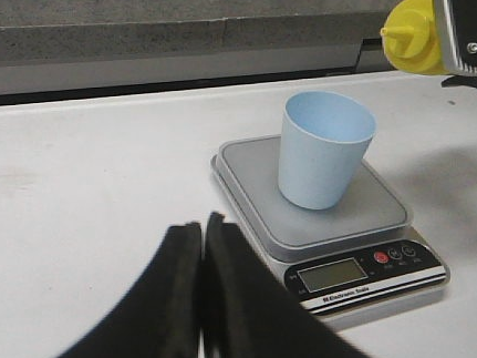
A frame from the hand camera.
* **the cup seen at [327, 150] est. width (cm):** 6.5
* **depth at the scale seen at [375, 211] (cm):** 47.8
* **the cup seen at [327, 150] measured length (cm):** 10.1
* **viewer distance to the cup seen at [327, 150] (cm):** 41.6
